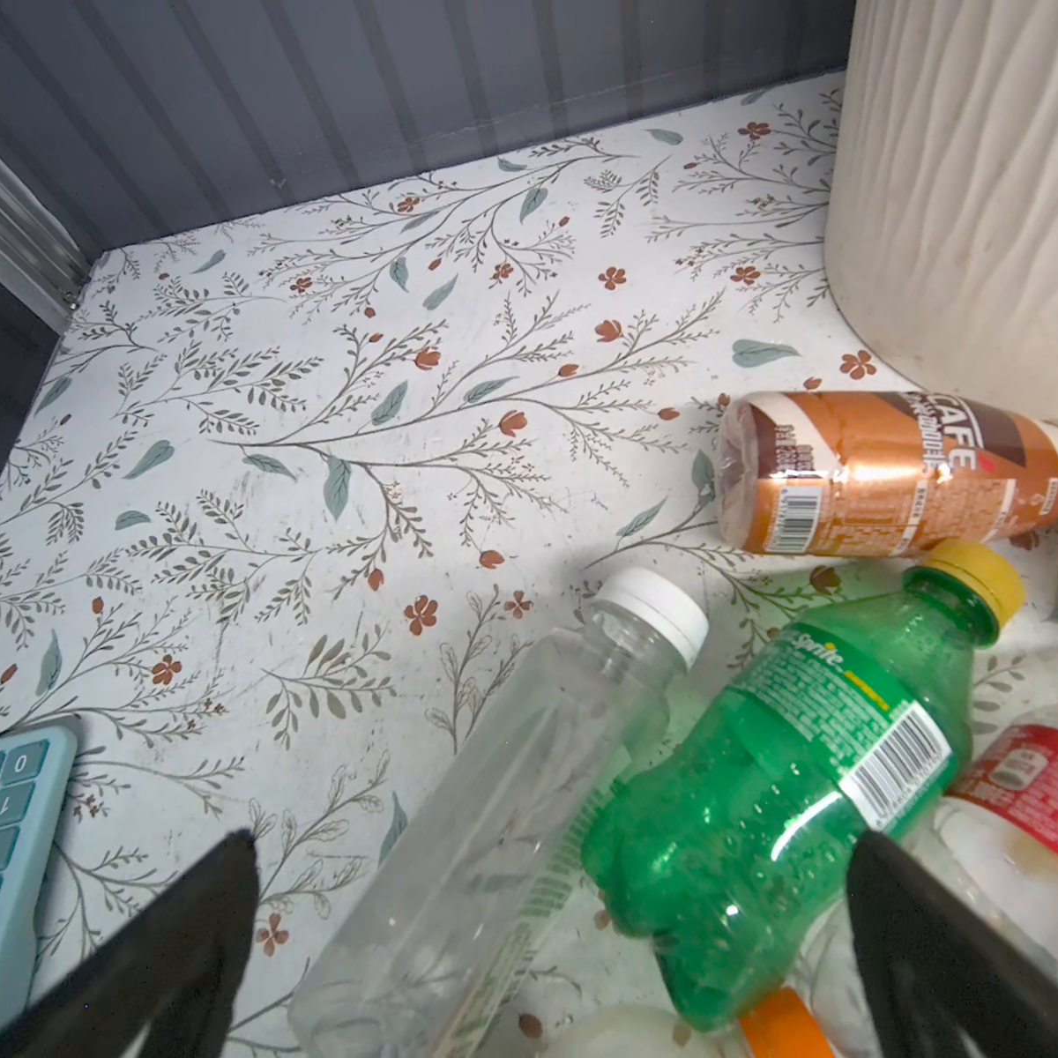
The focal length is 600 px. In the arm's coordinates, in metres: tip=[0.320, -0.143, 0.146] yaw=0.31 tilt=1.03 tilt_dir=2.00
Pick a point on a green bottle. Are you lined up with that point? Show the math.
Green bottle: pixel (827, 747)
Where the gripper would land if it went straight down: (603, 894)
Error right in the image ≈ 0.064 m
Error up in the image ≈ 0.031 m
Image right, in the arm's axes = (cos(yaw), sin(yaw)) = (cos(0.31), sin(0.31)) = (0.952, 0.305)
Image up, in the arm's axes = (-sin(yaw), cos(yaw)) = (-0.305, 0.952)
Move = error right * image right + error up * image up = 0.064 * (0.952, 0.305) + 0.031 * (-0.305, 0.952) = (0.051, 0.049) m
Goal = tip + move = (0.320, -0.143) + (0.051, 0.049) = (0.371, -0.094) m
Distance to move = sqrt(0.051^2 + 0.049^2) = 0.071 m
Lined up (within 0.02 m)? 0.071 >= 0.02, so no
